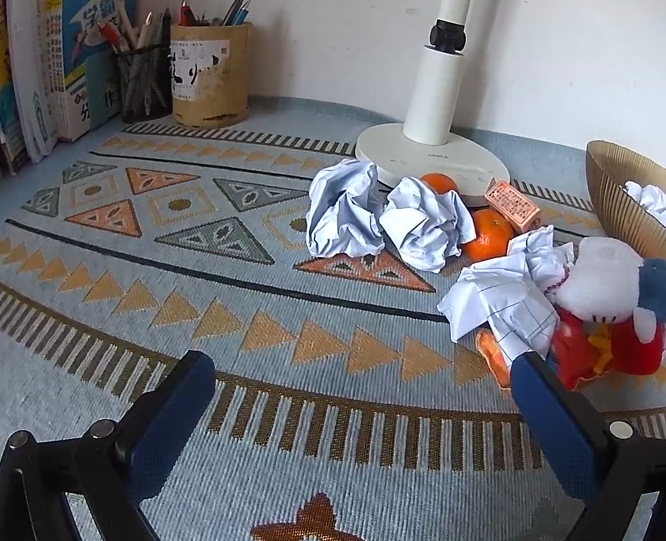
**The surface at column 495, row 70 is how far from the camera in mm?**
336 millimeters

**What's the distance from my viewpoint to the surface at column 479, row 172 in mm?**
302 millimeters

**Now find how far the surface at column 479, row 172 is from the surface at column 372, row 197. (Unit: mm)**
161 millimeters

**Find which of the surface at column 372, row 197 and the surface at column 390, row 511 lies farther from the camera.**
The surface at column 372, row 197

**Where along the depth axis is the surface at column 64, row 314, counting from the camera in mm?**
164 millimeters

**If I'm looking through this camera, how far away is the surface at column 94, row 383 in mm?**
139 millimeters

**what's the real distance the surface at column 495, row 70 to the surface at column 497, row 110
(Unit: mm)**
53 millimeters

